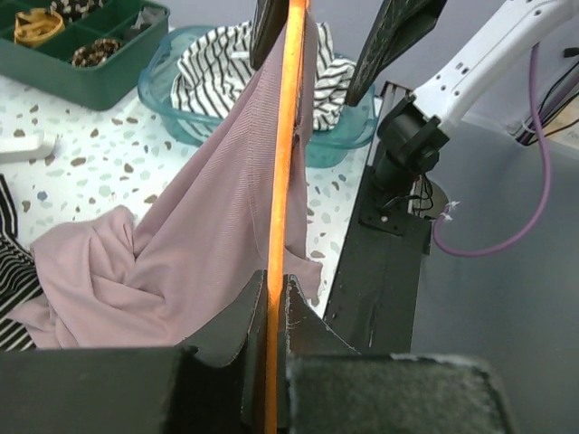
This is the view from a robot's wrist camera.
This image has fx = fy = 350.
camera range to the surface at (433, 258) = 20.4 inches
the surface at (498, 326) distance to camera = 18.5 inches
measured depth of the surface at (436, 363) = 1.3 inches
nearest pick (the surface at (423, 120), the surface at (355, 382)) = the surface at (355, 382)
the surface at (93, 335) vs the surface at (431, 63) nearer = the surface at (93, 335)
